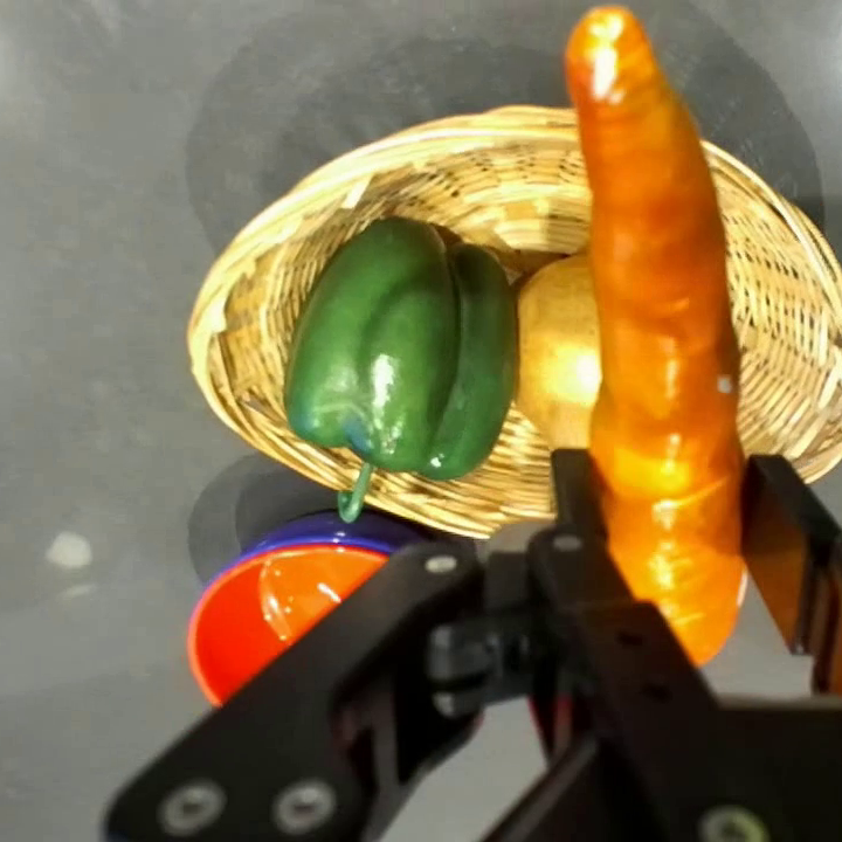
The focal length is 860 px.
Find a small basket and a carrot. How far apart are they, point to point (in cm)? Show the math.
Small basket: at (485, 193), depth ≈ 32.3 cm
Carrot: at (661, 316), depth ≈ 14.9 cm
Difference in the image plane ≈ 7.7 cm
Depth difference = 32.3 - 14.9 = 17.4 cm
Total distance = √(difference in the image plane² + depth difference²) = √(7.7² + 17.4²) = 19.0 cm
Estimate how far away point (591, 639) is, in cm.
9.6
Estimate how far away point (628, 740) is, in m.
0.080
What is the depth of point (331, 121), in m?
0.323
